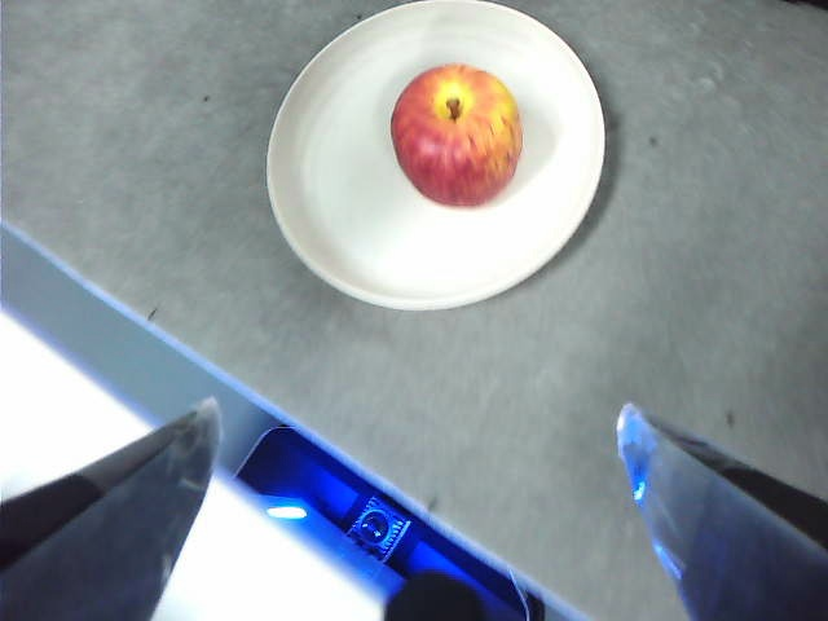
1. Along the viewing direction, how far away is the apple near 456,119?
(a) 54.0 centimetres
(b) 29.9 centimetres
b
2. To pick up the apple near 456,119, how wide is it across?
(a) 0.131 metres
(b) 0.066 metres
b
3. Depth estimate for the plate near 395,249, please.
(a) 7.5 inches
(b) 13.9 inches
b
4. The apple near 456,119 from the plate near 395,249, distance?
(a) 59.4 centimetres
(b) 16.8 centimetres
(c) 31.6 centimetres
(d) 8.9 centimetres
d
